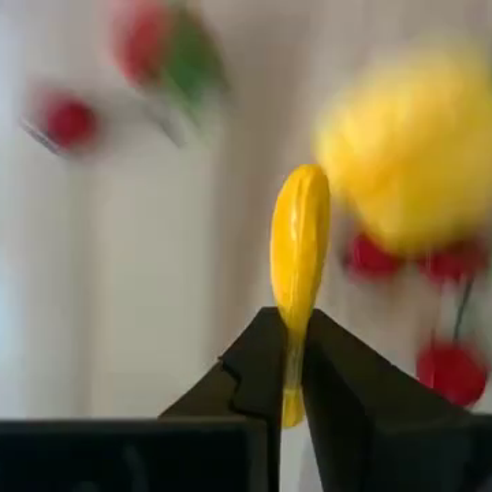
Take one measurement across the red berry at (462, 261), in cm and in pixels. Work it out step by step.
Actual size ≈ 2.0 cm
Opposite edges: (426, 277), (488, 251)
Size in the image = √((488 − 426)² + (277 − 251)²) = 67 px
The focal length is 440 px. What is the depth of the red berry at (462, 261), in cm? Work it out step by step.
Depth = focal length × actual size / size in the image = 440 × 2.0 / 67 = 13.1 cm
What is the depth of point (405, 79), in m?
0.110
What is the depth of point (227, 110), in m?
0.156
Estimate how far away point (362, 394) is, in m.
0.064
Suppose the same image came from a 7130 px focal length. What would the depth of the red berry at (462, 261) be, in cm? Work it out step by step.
Depth = focal length × actual size / size in the image = 7130 × 2.0 / 67 = 212.8 cm
